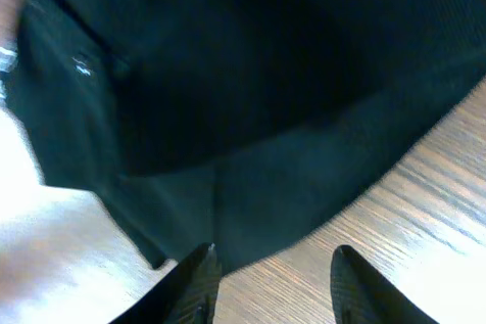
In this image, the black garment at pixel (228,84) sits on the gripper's left.
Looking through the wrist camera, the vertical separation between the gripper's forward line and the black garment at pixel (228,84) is 2.8 centimeters up.
